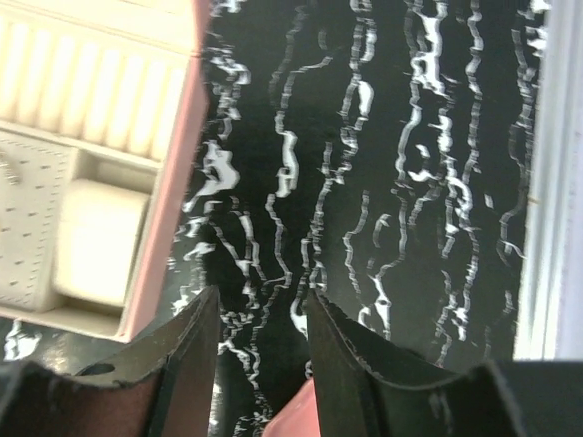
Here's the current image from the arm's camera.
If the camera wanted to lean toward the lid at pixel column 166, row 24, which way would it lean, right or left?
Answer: Left.
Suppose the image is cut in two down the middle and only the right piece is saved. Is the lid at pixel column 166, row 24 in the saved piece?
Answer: No.
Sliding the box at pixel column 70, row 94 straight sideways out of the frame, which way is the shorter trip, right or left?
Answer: Left.
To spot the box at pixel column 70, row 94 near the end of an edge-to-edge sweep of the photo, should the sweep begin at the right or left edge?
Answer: Right.
